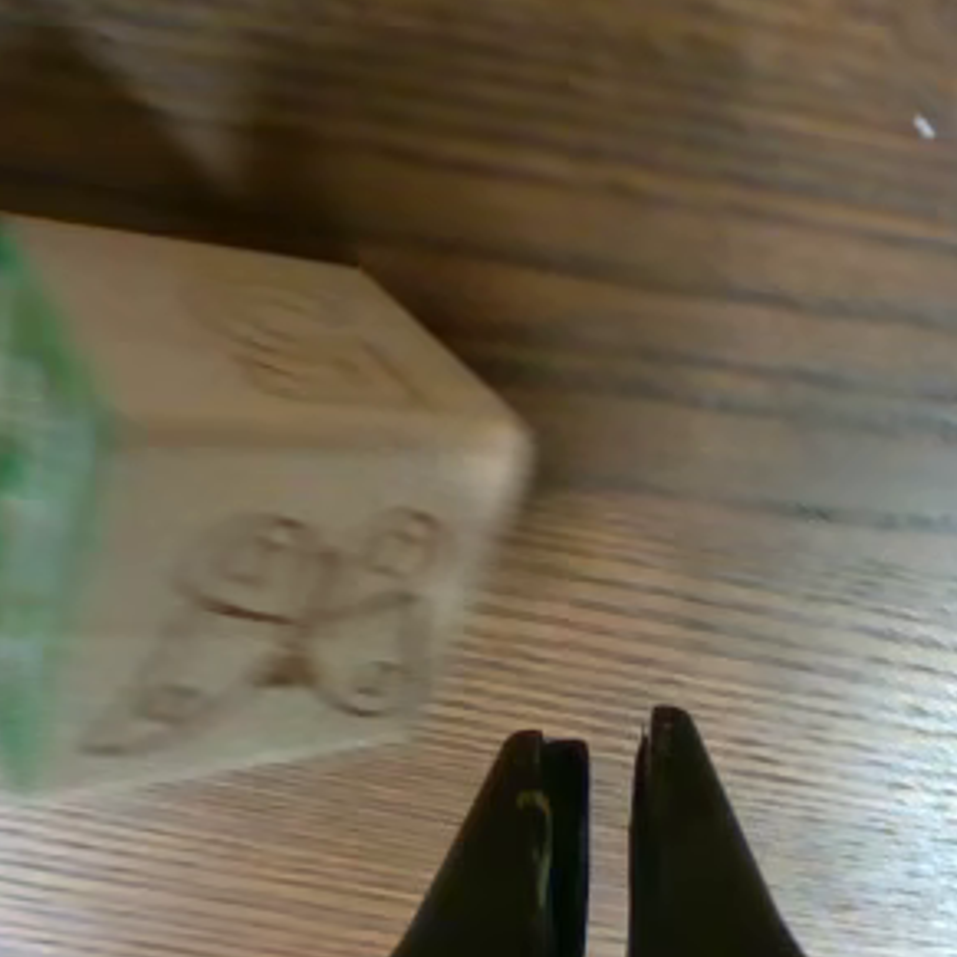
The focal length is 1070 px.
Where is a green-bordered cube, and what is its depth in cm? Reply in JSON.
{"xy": [245, 458], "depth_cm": 6.6}
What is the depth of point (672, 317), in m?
0.099
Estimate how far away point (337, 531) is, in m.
0.072
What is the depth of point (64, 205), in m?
0.095
